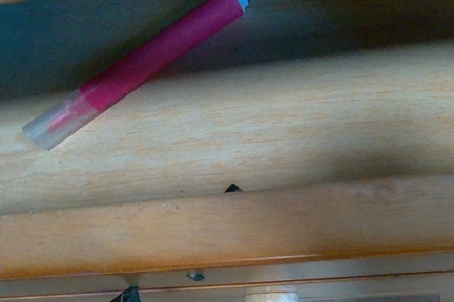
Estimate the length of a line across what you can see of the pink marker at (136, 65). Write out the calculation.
Real span ≈ 1.6 cm
Edge pixels: (129, 54), (147, 80)
Span in the image = √((147 − 129)² + (80 − 54)²) = 32 px
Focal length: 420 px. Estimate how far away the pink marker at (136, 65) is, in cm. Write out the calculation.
Depth = focal length × real span / span in the image = 420 × 1.6 / 32 = 21.0 cm
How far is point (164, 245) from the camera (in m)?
0.090
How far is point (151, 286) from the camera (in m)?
0.108
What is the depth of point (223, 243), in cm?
8.7
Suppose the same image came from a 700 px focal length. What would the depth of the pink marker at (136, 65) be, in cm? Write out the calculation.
Depth = focal length × real span / span in the image = 700 × 1.6 / 32 = 35.0 cm
